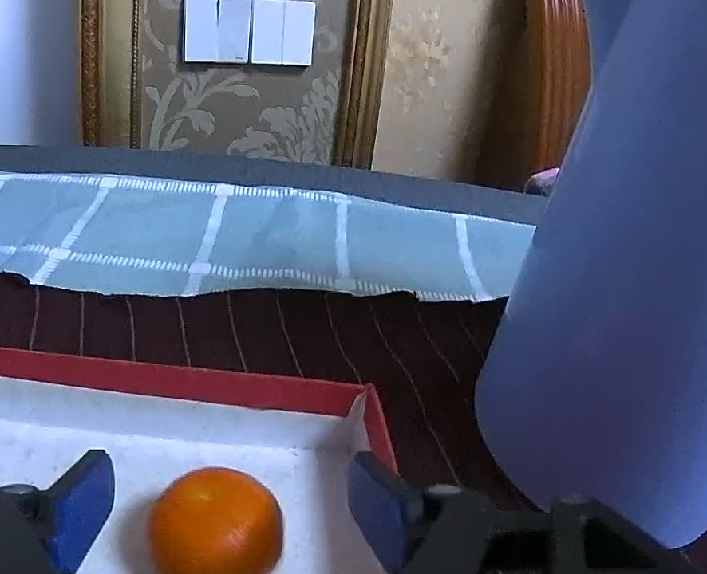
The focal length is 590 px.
Comparing how far pixel (297, 115) and pixel (223, 560) are from the camera, the farther is pixel (297, 115).
Pixel (257, 427) lies at roughly 8.8 inches from the camera.
The distance between the lens and pixel (672, 318) is 7.3 inches.
In camera coordinates, pixel (37, 394) has a depth of 8.1 inches.
In camera coordinates, pixel (144, 91) has a depth of 27.5 inches.
From where the picture was taken, pixel (616, 497) is about 8.3 inches away.
